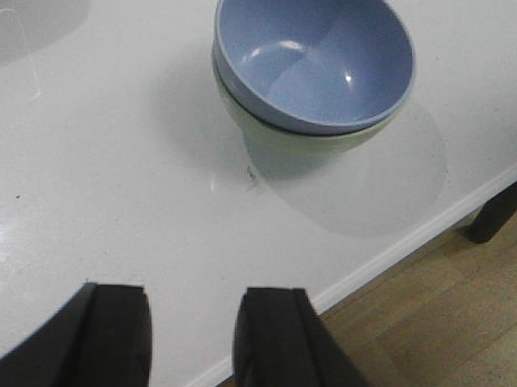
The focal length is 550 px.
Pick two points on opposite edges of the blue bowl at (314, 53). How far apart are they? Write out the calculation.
True size ≈ 13.4 cm
Edge pixels: (213, 48), (412, 48)
Size in the image = 412 − 213 = 199 px
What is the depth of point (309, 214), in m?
0.374
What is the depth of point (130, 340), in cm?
9.5
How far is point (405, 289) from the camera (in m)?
1.195
